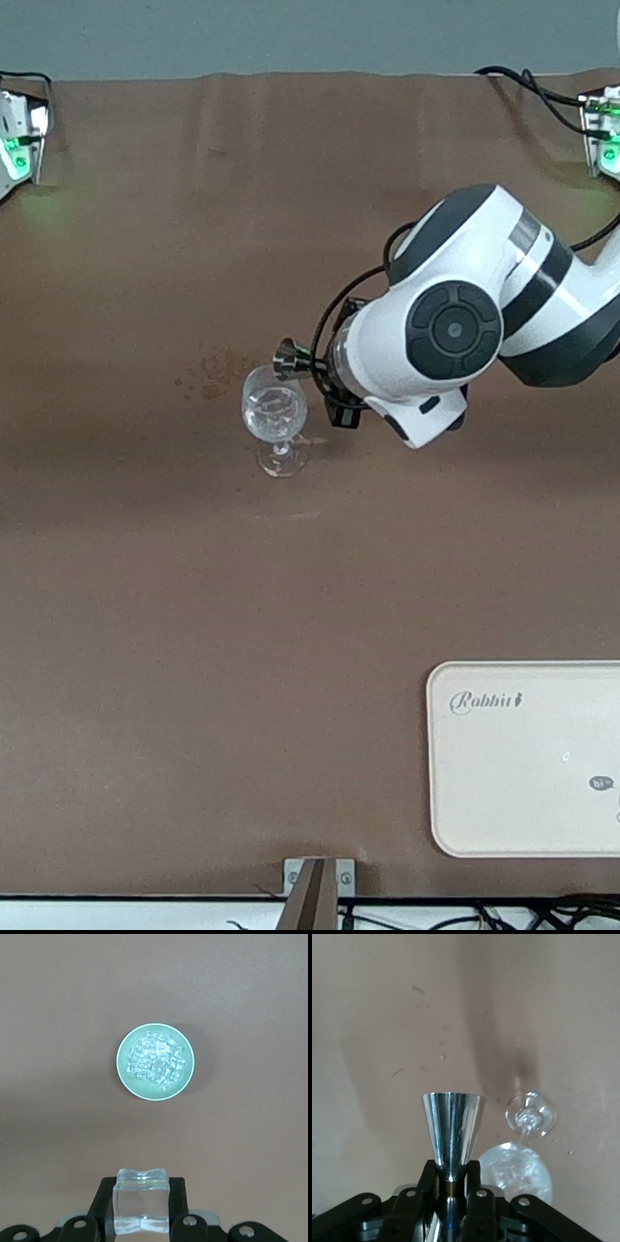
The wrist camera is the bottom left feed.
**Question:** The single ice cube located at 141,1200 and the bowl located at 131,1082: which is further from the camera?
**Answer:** bowl

